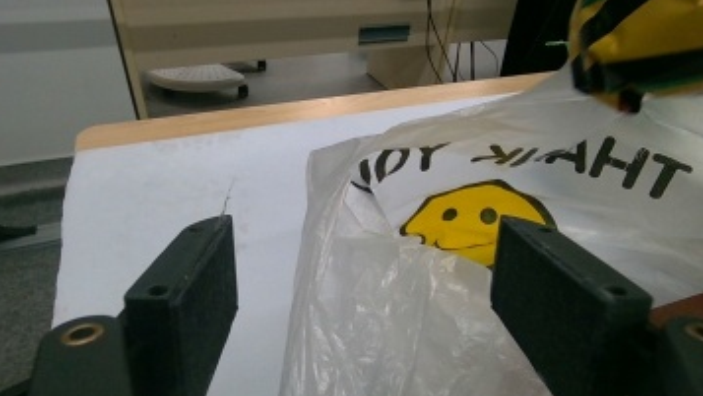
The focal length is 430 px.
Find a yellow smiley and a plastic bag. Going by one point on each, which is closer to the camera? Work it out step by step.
Yellow smiley: pixel (455, 217), depth ~ 29.6 cm
Plastic bag: pixel (412, 383), depth ~ 23.2 cm
Compare the depths: 23.2 < 29.6
Closer to the camera: plastic bag
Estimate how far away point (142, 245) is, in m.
0.314
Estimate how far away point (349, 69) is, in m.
2.170
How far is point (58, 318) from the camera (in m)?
0.261
